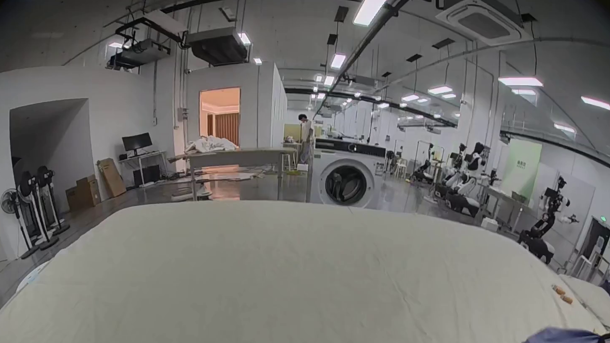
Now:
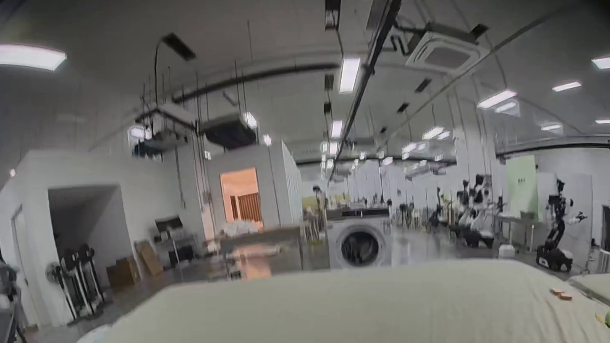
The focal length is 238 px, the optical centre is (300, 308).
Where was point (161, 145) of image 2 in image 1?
[140, 57]
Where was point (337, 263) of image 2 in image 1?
[318, 197]
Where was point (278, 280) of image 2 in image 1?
[255, 209]
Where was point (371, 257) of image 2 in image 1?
[354, 197]
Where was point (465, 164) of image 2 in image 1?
[466, 129]
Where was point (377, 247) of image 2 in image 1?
[364, 188]
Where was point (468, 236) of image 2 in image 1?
[453, 200]
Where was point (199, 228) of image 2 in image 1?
[169, 146]
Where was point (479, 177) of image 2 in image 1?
[479, 146]
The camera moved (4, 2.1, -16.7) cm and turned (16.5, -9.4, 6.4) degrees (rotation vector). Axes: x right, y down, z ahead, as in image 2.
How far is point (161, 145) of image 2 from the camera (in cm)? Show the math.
Same point in image 1: (140, 57)
Lens distortion: too large to triangulate
Depth ≈ 443.1 cm
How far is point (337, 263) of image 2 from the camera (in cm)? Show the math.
Same point in image 1: (318, 197)
Lens distortion: too large to triangulate
Depth ≈ 212.7 cm
